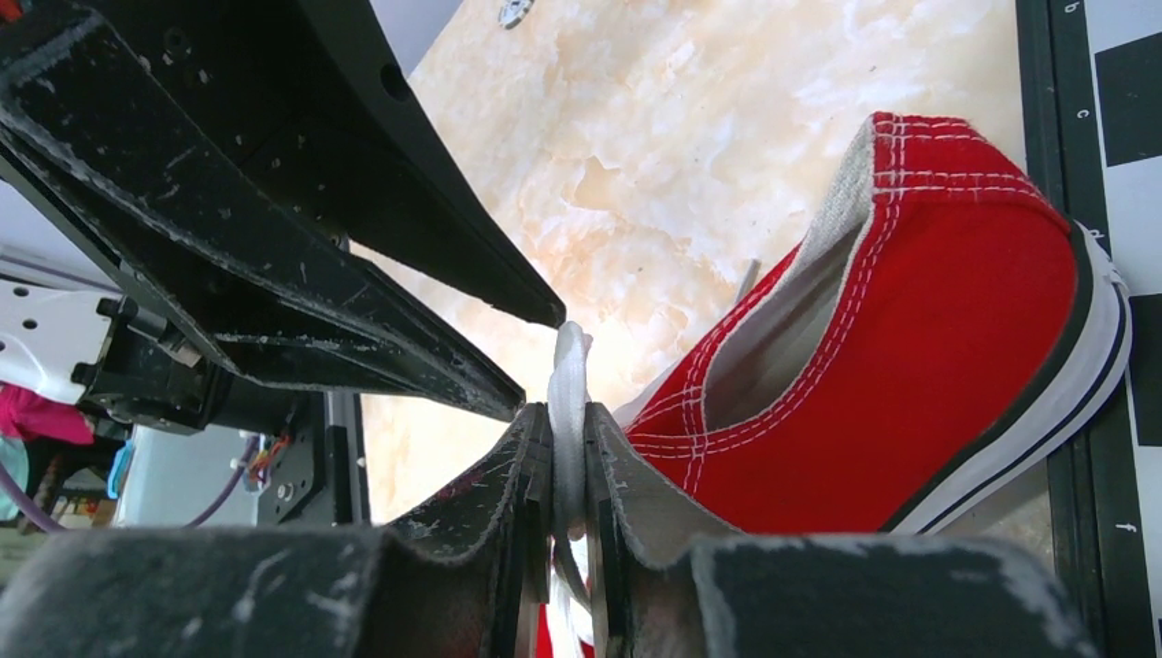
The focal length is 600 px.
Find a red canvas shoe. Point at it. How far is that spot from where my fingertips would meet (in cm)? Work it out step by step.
Where the fingertips would meet: pixel (565, 415), depth ≈ 14.9 cm
Red canvas shoe: pixel (913, 359), depth ≈ 12.9 cm
Ahead = object depth - fingertip depth = 12.9 - 14.9 = -2.0 cm
Right of the fingertips ≈ 7.7 cm
Down from the fingertips ≈ -1.5 cm
Straight-line distance = sqrt(ahead^2 + right^2 + down^2) = sqrt((-2.0)^2 + 7.7^2 + (-1.5)^2) = 8.1 cm
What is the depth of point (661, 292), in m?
0.271
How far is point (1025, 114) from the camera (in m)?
0.168
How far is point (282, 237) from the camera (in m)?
0.124
